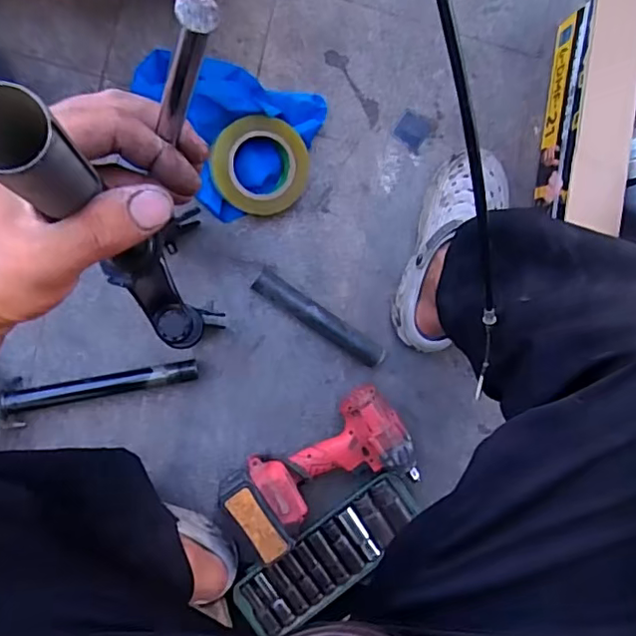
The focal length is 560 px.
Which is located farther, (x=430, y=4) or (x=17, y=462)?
(x=430, y=4)

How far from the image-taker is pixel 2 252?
23.5 cm

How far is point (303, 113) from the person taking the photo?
0.765 metres

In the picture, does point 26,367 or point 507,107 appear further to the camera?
point 507,107

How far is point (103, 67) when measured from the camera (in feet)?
2.468

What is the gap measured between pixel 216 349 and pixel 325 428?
0.186 metres

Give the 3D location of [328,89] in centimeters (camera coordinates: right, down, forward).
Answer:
(1.5, -32.3, 79.7)

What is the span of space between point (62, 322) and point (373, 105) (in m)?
0.522

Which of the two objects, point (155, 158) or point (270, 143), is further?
point (270, 143)

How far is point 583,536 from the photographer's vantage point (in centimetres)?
32.9

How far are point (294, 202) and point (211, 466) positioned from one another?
14.92 inches

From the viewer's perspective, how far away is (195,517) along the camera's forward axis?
0.746 metres

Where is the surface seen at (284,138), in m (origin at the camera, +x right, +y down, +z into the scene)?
(-0.043, -0.230, 0.720)

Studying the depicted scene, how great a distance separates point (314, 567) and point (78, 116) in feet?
2.196

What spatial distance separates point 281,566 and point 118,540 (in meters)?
0.307

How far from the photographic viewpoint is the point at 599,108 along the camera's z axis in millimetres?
573

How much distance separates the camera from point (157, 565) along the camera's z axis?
22.51 inches

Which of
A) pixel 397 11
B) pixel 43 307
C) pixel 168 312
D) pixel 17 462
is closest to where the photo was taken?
pixel 43 307

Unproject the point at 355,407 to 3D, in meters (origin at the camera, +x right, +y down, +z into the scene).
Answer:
(0.049, 0.117, 0.741)

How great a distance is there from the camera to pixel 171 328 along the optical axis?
17.31 inches

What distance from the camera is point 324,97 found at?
2.572 ft

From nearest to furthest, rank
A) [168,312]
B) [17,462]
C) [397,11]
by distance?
[168,312] → [17,462] → [397,11]

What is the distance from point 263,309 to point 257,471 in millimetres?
215
